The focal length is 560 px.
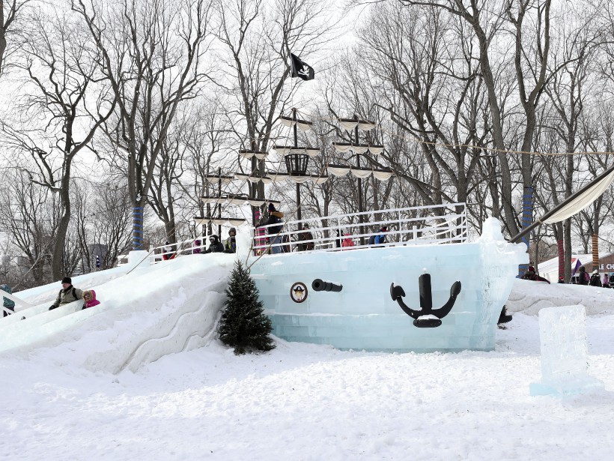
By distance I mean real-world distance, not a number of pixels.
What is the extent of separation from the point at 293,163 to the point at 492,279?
1114cm

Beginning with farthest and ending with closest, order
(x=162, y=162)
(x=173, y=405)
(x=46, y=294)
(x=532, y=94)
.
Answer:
(x=162, y=162), (x=532, y=94), (x=46, y=294), (x=173, y=405)

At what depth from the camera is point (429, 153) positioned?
957 inches

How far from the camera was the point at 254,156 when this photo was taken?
939 inches

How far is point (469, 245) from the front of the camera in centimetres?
1236

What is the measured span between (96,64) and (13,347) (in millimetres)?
19997

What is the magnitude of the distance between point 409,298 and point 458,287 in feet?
4.04

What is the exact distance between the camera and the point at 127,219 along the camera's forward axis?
42.5 meters

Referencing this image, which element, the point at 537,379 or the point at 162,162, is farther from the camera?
the point at 162,162

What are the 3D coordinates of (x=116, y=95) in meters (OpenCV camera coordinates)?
(-8.49, -6.00, 24.57)

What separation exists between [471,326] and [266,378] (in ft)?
16.5

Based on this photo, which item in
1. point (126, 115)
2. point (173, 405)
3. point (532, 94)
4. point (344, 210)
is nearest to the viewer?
point (173, 405)

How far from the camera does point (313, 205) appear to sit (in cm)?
3814

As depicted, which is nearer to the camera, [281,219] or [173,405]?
[173,405]

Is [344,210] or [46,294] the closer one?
[46,294]

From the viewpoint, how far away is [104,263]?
41167 millimetres

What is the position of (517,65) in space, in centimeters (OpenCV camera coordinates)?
(787, -617, 2094)

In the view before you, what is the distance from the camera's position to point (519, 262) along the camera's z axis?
11496 millimetres

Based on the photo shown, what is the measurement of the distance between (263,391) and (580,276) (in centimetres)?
2131

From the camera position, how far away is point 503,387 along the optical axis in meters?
8.60

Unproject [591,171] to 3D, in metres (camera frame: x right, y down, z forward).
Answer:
(16.00, -3.33, 31.56)

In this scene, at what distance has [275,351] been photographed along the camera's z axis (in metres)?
12.9

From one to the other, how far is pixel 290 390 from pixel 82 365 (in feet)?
11.5
